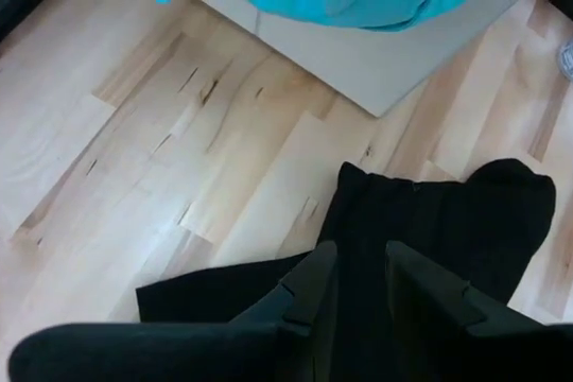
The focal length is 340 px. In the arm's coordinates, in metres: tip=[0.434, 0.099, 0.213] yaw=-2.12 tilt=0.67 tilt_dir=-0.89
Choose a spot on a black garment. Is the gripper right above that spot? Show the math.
Black garment: pixel (472, 223)
Where the gripper would land: (280, 278)
Offset right in the picture ≈ 0.185 m
Offset up in the picture ≈ 0.054 m
Picture right, in the arm's axes = (cos(yaw), sin(yaw)) = (cos(-2.12), sin(-2.12)) = (-0.522, -0.853)
Picture up, in the arm's axes = (-sin(yaw), cos(yaw)) = (0.853, -0.522)
Move = offset right · picture right + offset up · picture up = 0.185 · (-0.522, -0.853) + 0.054 · (0.853, -0.522) = (-0.051, -0.186) m
New position = tip + move = (0.434, 0.099) + (-0.051, -0.186) = (0.383, -0.087) m
Distance to move = √((-0.051)² + (-0.186)²) = 0.193 m
Lined up (within 0.02 m)? 0.193 ≥ 0.02, so no
